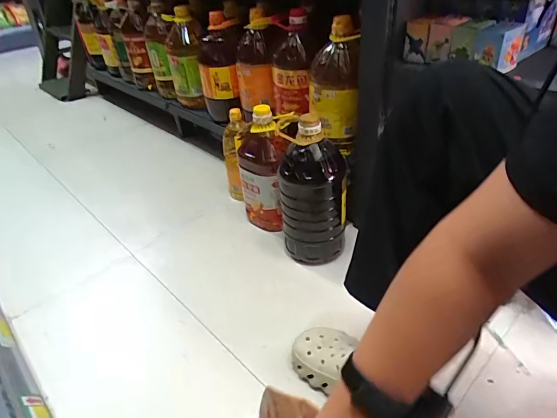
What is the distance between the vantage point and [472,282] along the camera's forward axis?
30.1cm

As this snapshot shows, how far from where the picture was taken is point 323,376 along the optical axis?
66.1 cm

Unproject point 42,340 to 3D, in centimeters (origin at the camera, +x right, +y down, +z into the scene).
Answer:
(-47.6, 26.5, 78.4)

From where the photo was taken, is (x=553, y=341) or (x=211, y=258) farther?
(x=211, y=258)

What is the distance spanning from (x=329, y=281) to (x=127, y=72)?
1.522 m

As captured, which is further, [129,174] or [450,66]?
[129,174]

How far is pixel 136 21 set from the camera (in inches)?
66.51

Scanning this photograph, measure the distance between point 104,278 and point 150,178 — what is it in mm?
714

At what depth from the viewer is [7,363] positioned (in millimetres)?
579

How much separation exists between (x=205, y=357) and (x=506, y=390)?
0.542 m

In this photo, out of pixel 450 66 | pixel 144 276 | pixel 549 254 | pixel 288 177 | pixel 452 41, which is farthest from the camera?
pixel 144 276

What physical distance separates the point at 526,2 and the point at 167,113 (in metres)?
1.329

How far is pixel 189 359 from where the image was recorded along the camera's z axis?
30.05 inches

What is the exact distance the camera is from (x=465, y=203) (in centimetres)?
31.7

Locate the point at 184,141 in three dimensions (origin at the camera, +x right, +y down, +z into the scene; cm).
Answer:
(-37.7, -27.3, 156.5)

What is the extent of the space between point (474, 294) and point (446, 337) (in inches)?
1.62

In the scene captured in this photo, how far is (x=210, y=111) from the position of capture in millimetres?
1346

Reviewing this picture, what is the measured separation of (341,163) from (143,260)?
1.745 ft

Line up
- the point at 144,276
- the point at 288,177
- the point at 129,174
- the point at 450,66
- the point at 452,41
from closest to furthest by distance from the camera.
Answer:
the point at 450,66
the point at 452,41
the point at 288,177
the point at 144,276
the point at 129,174

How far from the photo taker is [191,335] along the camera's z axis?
31.69 inches

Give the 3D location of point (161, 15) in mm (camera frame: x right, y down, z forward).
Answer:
(-447, -740, 1486)

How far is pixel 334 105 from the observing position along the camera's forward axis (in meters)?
0.907
